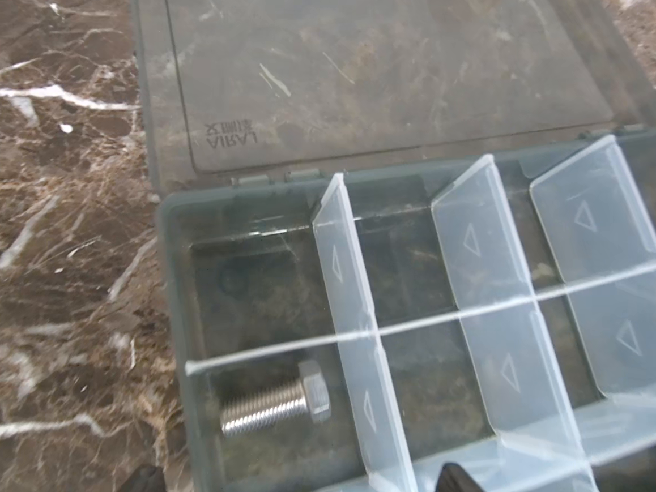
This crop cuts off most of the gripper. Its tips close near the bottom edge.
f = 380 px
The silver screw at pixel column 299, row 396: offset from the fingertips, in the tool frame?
Right 0.1 centimeters / down 3.7 centimeters / forward 6.8 centimeters.

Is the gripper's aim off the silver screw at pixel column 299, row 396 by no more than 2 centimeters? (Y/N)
N.

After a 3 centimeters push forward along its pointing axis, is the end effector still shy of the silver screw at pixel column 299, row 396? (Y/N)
Y.

